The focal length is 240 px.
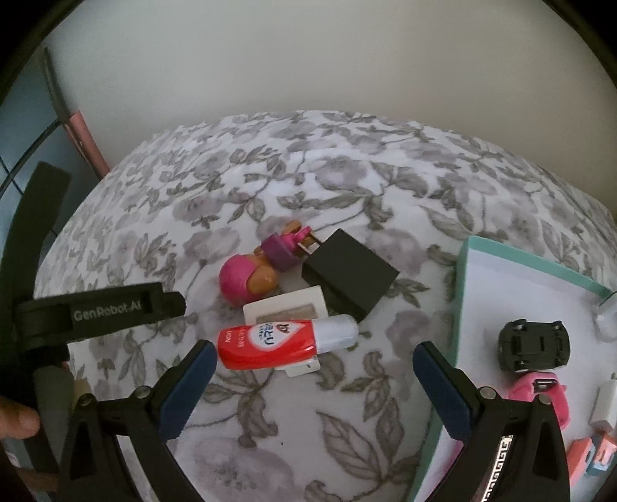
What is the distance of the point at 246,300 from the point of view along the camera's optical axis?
151mm

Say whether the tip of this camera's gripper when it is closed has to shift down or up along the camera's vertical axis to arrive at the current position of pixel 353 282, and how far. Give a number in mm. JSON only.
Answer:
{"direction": "up", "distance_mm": 31}

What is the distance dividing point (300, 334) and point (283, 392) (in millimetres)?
53

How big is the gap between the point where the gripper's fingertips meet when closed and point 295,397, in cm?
4.5

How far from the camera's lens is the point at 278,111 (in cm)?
39.2

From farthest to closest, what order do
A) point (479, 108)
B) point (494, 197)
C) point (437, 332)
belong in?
point (479, 108), point (494, 197), point (437, 332)

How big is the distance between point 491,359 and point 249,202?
10.31 inches

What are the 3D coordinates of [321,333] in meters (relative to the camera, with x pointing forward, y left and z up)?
(0.117, -0.005, -0.031)

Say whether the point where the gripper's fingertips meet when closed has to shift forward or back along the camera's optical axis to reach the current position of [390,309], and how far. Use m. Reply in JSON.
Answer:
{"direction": "forward", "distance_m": 0.029}

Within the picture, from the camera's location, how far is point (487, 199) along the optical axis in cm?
18.6

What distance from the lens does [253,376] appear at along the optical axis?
14.6 cm

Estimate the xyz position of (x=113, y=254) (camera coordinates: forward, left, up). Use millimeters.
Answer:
(243, 276, 25)

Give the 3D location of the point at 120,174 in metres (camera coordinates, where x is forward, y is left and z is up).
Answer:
(0.420, 0.492, 0.251)

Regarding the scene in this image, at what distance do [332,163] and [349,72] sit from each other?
23.8 cm

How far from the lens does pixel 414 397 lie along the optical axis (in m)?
0.124

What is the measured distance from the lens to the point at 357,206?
212 millimetres

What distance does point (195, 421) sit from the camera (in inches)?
5.15

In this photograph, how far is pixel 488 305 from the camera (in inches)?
5.56

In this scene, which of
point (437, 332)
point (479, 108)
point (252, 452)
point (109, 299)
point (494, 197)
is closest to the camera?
point (109, 299)

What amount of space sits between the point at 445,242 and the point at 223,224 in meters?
0.212

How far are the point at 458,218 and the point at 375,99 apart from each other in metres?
0.292

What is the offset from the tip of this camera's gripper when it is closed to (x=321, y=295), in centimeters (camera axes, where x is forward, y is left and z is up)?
(1.0, -0.4, 2.3)

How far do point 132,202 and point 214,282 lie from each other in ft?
0.931

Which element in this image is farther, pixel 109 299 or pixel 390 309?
pixel 390 309

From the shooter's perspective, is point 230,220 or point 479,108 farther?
point 479,108

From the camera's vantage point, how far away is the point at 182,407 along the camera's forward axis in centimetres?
6.8

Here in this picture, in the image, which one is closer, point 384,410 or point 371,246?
point 384,410
